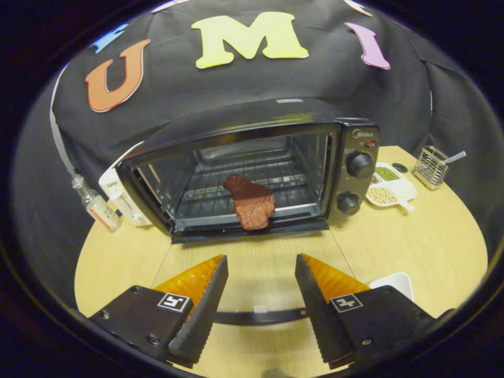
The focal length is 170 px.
How wide must the gripper open to fit around the food? [meters]
Answer: 0.06 m
Which object has the greater depth, the toaster oven or the food?
Answer: the toaster oven
